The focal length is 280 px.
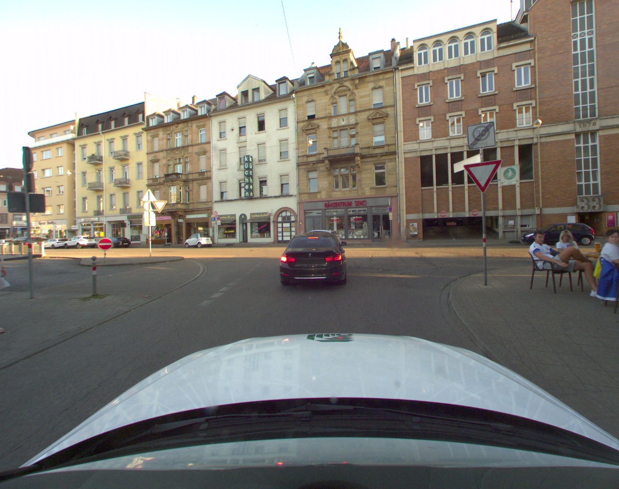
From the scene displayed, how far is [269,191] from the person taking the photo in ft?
105

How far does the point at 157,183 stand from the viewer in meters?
38.6

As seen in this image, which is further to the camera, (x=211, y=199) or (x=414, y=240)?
(x=211, y=199)

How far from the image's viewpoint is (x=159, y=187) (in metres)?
38.8

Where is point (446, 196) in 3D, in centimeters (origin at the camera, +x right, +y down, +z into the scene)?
(1252, -429, 2468)

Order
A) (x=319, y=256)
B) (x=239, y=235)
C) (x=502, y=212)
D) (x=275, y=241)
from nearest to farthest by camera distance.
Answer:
(x=319, y=256), (x=502, y=212), (x=275, y=241), (x=239, y=235)

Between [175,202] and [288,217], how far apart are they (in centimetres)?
1571

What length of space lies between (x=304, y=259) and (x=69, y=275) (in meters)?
10.4

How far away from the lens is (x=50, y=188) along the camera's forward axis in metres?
49.3

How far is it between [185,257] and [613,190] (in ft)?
103

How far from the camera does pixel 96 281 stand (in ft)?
32.1

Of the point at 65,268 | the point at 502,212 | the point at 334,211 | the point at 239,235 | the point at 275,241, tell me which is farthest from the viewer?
the point at 239,235

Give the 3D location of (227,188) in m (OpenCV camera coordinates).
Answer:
(-9.91, -6.78, 34.39)

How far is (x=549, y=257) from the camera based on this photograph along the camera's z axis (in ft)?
17.8

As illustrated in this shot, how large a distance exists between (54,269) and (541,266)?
60.0ft

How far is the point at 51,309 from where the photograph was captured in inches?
245

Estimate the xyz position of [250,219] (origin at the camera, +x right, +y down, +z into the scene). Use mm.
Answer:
(-6675, -2901, 32646)

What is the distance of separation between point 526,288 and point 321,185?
24751 mm

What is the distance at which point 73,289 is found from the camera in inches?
342

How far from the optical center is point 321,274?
6817 millimetres

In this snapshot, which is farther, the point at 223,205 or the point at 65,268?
the point at 223,205

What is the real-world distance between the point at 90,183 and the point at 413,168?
47.5 meters

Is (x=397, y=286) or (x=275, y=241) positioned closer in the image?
(x=397, y=286)
